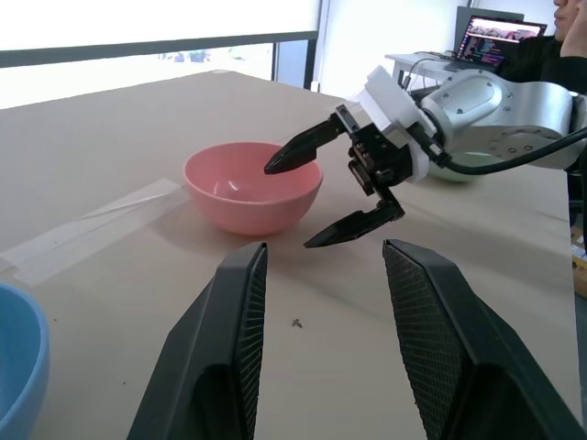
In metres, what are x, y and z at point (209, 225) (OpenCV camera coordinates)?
(-0.082, 0.003, 0.355)

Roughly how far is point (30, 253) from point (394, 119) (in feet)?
1.036

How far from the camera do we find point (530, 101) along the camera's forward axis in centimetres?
28.4

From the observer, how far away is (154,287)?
28.1 centimetres

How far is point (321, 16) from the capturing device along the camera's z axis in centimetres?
153.4

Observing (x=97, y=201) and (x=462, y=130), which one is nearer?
(x=462, y=130)

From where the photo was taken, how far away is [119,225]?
347 mm

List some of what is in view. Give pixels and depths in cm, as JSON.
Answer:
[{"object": "pink bowl", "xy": [247, 188], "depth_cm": 39.5}]

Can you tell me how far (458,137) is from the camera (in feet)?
0.978

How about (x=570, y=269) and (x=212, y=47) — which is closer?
(x=570, y=269)

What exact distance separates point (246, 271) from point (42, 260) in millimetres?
297

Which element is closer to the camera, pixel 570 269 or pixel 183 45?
pixel 570 269

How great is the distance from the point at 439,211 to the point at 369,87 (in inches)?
8.05

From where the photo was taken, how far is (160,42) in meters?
0.945

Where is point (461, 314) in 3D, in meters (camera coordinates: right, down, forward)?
(0.030, 0.017, 0.065)

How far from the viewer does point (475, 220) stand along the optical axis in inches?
15.98

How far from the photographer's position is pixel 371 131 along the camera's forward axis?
0.287m

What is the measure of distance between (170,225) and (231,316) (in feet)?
0.999
